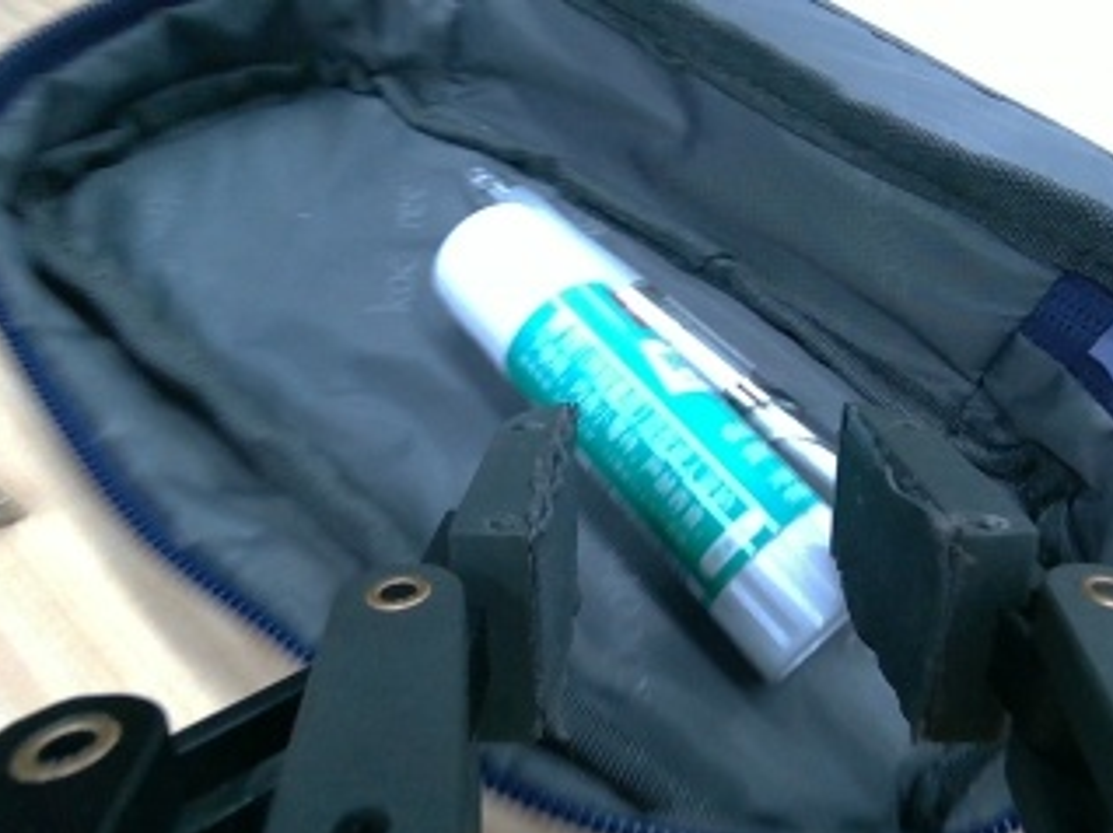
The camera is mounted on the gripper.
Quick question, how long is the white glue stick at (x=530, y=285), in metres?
0.096
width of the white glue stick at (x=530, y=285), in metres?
0.024
